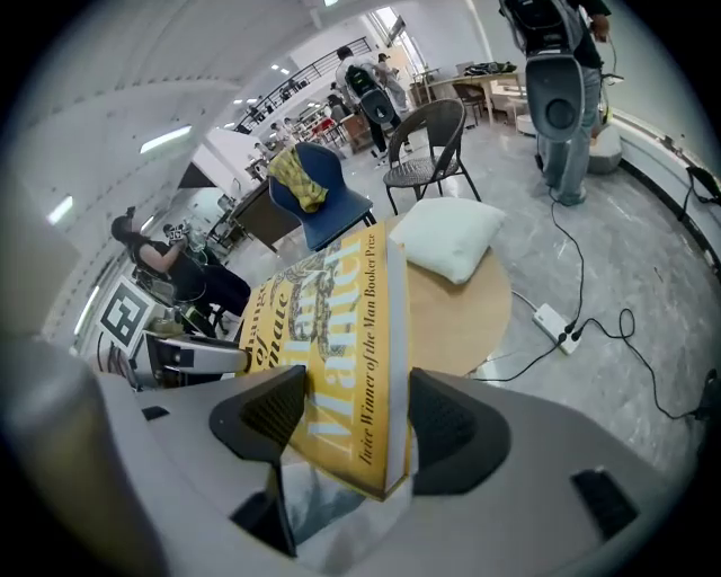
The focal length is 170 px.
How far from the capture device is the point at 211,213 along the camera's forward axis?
386.3cm

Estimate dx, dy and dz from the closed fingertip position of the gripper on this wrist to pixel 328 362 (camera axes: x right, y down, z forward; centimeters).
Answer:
(-1.1, -1.2, -1.8)

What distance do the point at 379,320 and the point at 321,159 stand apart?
42.53 inches

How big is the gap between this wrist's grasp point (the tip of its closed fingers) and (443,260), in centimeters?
27.3

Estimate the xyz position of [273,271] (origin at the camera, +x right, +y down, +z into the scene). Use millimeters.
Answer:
(-1087, -206, 1950)

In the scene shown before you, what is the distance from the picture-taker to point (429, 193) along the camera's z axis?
124.8cm

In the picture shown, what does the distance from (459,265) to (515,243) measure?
791 mm

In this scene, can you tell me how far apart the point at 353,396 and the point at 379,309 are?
0.144 feet

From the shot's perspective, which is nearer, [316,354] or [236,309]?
[316,354]

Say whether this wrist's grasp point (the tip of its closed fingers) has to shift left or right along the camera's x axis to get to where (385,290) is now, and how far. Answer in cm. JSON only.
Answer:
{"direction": "right", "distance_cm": 1.9}

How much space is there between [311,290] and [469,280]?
318mm

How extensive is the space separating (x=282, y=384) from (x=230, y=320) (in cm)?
250.2

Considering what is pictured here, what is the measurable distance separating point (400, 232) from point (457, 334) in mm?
274

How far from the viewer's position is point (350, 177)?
2.349 meters

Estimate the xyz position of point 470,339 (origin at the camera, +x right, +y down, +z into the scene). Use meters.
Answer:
(0.188, 0.090, 0.259)

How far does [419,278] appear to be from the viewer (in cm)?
36.9

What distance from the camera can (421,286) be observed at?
35.7 centimetres

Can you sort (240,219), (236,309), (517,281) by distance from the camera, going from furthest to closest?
1. (240,219)
2. (236,309)
3. (517,281)

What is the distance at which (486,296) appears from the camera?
10.93 inches

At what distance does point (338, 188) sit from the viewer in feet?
3.124

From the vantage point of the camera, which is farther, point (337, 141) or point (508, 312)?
point (337, 141)

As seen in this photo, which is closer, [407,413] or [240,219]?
[407,413]

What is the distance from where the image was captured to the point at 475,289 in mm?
295

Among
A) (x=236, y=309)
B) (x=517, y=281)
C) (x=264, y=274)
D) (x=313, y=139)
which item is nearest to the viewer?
(x=517, y=281)

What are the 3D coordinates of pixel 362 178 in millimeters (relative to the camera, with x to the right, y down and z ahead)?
(8, -1504, 2110)

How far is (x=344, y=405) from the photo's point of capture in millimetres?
75

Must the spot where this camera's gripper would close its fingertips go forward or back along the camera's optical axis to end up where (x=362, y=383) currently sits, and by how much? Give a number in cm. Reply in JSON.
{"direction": "back", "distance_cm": 3.4}
